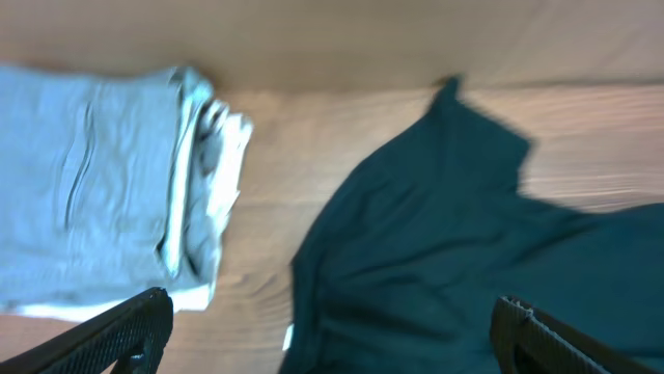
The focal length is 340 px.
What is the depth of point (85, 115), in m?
0.335
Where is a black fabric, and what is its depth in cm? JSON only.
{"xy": [430, 242], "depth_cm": 40.5}
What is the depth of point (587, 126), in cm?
44.2
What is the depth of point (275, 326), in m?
0.387
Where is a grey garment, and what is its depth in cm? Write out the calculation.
Position in the image: (90, 126)
Opposite edges: (107, 79), (107, 300)
Size in the image = 300 - 79 = 221 px
Actual size ~ 22.1 cm
Depth = focal length * actual size / size in the image = 340 * 22.1 / 221 = 34.0 cm
